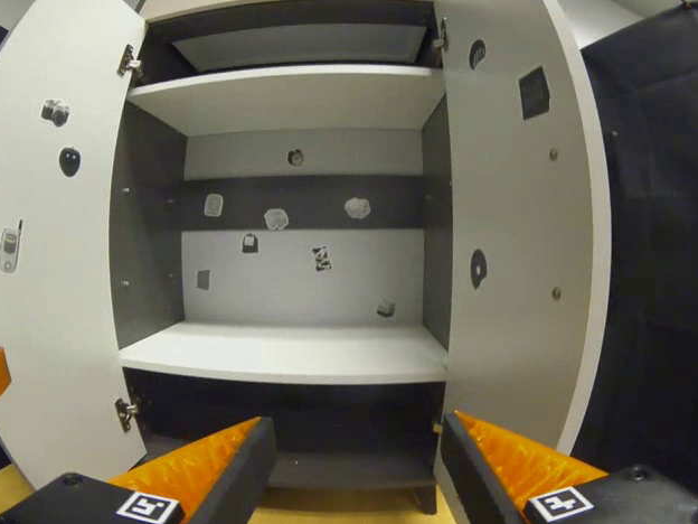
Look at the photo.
(1) how far away is pixel (218, 119) from the camera in this shot
[cm]
Solution: 58 centimeters
(2) Is the distance from the camera to pixel (72, 230) smaller than the distance from the camera to pixel (243, 296)? (yes/no)
Solution: yes
(3) Pixel (563, 314) and pixel (214, 123): how much farther off is the second one, in cm?
Solution: 42 centimeters
(4) the depth at pixel (535, 118), in cm?
Solution: 21 centimeters
(5) How far do you reckon pixel (214, 123) is from pixel (243, 296), in cm?
Solution: 40 centimeters
(6) So how far away from us is pixel (87, 373) in this picture, in cm?
Solution: 34 centimeters
